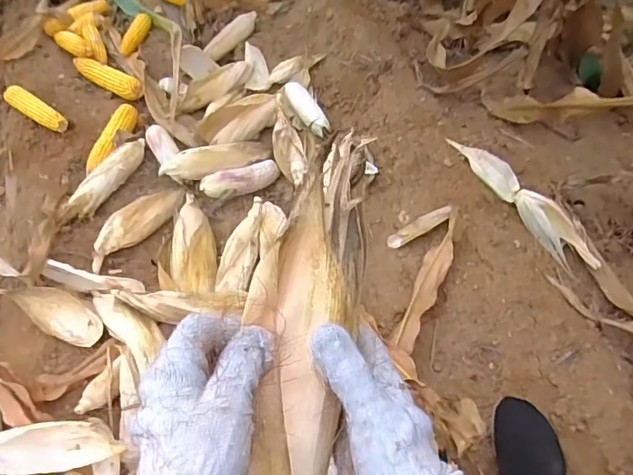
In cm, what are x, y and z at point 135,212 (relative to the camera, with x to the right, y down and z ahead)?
(-36.9, -5.1, 104.2)

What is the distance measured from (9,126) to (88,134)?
0.19 m

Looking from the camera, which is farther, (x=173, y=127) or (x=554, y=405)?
(x=173, y=127)

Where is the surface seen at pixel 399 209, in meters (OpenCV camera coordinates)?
(0.174, -0.058, 1.077)

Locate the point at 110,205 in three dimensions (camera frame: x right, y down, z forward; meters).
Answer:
(-0.443, -0.068, 1.095)

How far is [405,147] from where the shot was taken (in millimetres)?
1126

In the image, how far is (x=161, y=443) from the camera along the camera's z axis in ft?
0.95

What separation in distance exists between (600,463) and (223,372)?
682 millimetres

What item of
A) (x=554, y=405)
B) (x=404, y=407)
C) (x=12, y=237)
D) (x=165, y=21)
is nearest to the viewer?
(x=404, y=407)

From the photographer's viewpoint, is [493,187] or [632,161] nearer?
[493,187]

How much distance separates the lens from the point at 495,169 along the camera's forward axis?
1.07m

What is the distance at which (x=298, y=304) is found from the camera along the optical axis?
358 millimetres

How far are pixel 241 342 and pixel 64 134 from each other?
1.07m

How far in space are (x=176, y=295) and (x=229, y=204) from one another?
0.27 m

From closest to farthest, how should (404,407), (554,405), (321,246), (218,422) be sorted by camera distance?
(218,422), (404,407), (321,246), (554,405)

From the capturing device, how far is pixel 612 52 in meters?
1.14

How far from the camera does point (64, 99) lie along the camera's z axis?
128.0cm

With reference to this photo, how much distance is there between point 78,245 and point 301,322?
80.3 centimetres

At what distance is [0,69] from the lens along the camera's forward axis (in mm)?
1341

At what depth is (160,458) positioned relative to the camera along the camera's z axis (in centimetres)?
28.8

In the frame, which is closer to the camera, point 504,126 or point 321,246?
point 321,246

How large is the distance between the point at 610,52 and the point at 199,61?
0.97m

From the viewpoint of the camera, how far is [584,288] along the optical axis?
3.122ft
